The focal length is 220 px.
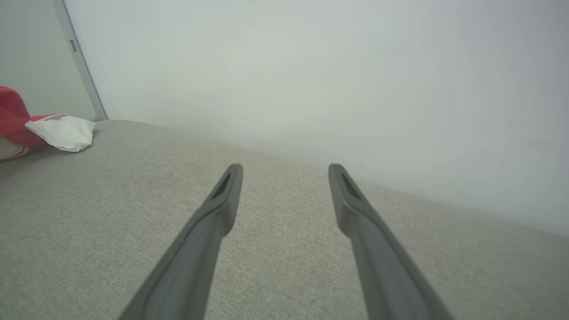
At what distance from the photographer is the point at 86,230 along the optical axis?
22.5cm

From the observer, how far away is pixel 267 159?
0.38 m

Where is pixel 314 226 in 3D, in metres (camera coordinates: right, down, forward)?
(0.035, 0.078, 0.245)

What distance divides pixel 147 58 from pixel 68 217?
535 mm

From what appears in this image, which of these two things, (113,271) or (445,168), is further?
(445,168)

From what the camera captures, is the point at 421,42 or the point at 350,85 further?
the point at 350,85

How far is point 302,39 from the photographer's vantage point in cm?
42.1

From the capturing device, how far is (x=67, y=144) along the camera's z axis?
0.37m

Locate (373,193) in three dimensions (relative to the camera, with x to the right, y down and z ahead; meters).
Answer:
(0.130, 0.052, 0.312)

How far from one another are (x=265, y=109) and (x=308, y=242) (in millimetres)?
372

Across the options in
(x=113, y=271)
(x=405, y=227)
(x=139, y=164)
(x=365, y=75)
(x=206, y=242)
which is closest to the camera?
(x=206, y=242)

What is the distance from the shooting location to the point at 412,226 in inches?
9.95

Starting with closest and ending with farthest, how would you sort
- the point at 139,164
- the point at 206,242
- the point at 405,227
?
the point at 206,242 → the point at 405,227 → the point at 139,164

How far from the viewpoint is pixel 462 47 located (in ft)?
1.07

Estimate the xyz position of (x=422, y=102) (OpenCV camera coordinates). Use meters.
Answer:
(0.249, -0.098, 0.383)

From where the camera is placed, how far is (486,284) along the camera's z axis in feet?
0.63

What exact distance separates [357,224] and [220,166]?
0.29 meters

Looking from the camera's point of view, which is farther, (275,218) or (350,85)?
(350,85)

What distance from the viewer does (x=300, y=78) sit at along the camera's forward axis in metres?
0.46

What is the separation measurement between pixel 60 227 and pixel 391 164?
530 millimetres

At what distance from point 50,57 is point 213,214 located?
987 mm

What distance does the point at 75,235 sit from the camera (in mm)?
219

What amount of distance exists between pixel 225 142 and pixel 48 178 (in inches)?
15.02
